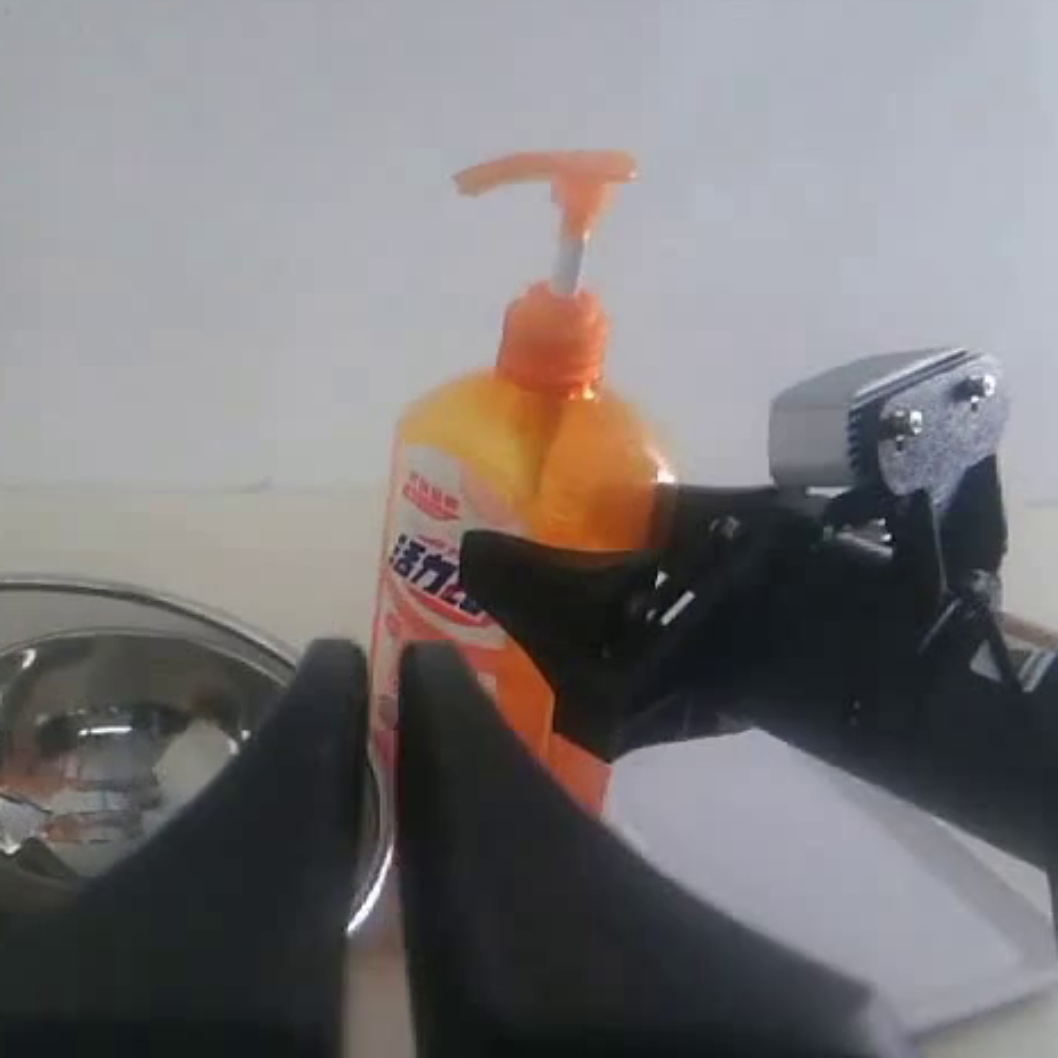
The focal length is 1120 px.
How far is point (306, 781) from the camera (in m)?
0.085
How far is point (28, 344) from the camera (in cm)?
60.9
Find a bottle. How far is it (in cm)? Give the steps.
Pixel: (524, 449)
Opposite edges: (397, 436), (653, 491)
Apparent size = sqrt((653 - 397)^2 + (491 - 436)^2) = 262 px
True size: about 8.3 cm
Distance = focal length * true size / apparent size = 1120 * 8.3 / 262 = 35.5 cm
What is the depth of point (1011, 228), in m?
0.832
